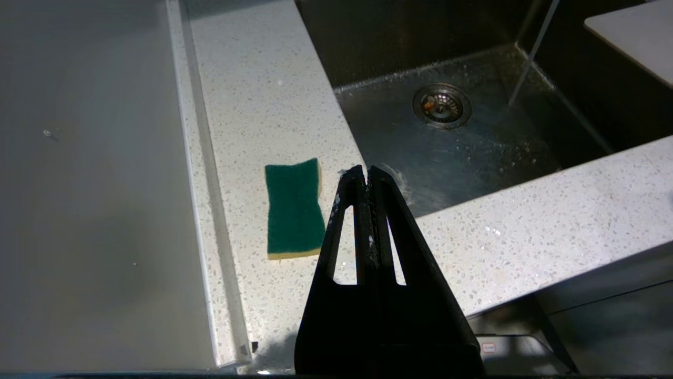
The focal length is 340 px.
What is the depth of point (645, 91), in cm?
56.7
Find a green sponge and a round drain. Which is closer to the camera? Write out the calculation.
Green sponge: pixel (293, 180), depth ~ 35.6 cm
Round drain: pixel (442, 108), depth ~ 70.1 cm
Compare the depths: 35.6 < 70.1
Answer: green sponge
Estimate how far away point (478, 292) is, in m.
0.306
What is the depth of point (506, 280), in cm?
31.1
